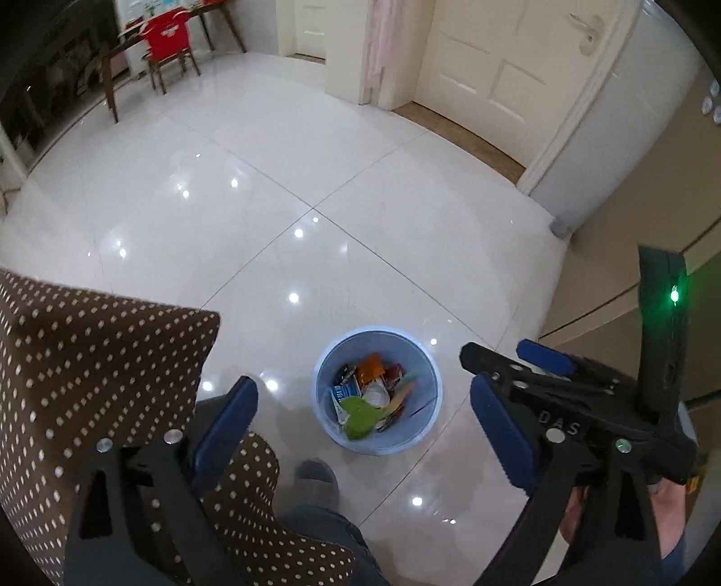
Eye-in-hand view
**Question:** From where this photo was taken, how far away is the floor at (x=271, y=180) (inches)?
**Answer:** 38.2

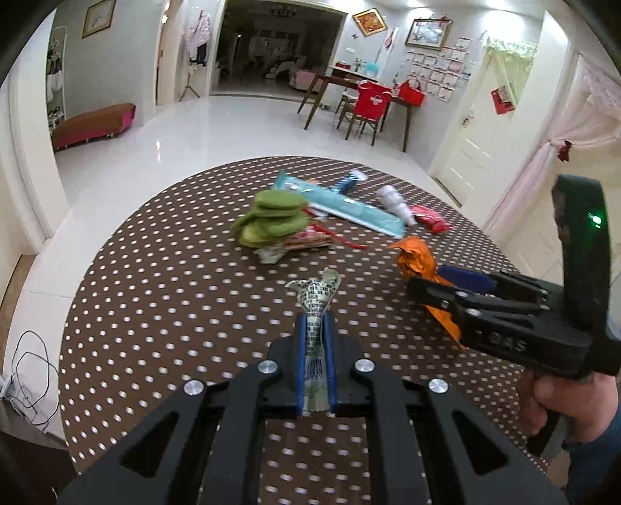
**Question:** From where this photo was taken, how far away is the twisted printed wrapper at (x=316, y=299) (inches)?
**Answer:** 4.9

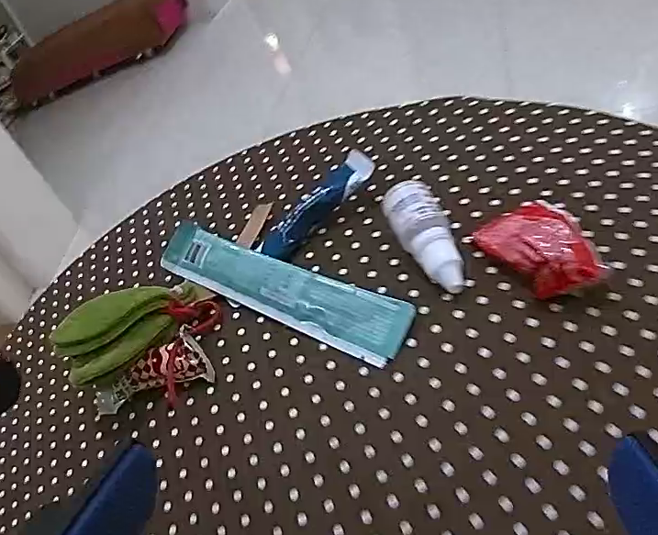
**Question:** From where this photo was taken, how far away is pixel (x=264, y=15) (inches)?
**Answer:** 102.4

